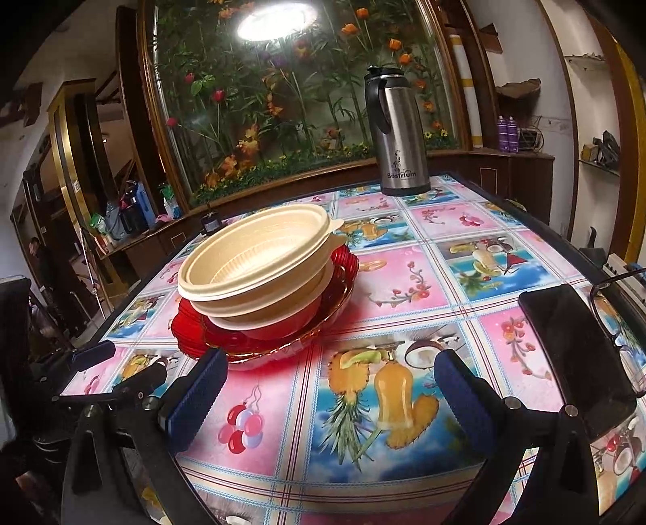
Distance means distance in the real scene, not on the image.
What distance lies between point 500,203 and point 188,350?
53.7 centimetres

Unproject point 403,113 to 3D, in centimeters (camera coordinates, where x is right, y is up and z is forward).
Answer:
(15.6, 35.1, 42.8)

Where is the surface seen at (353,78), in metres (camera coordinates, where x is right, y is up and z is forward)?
(0.135, 1.119, 1.058)

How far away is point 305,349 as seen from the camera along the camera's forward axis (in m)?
0.219

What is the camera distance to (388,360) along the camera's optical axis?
189 mm

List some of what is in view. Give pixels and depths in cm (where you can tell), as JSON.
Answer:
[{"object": "steel thermos", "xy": [398, 133], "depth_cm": 46.0}, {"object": "black phone", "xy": [577, 355]}]

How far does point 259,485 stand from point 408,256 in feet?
0.970

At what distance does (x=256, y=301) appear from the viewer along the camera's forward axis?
0.163 metres

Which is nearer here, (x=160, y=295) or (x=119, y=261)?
(x=160, y=295)

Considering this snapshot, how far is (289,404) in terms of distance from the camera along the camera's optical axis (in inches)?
6.80

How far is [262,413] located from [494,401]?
0.164m

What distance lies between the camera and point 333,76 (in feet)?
3.438

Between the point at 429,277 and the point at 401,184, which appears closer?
the point at 429,277

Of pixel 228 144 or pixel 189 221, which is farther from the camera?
pixel 189 221

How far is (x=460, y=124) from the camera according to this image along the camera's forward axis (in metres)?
1.111

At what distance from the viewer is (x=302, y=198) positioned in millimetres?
693

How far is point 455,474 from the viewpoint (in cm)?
9.7

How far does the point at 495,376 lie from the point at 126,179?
2378 mm
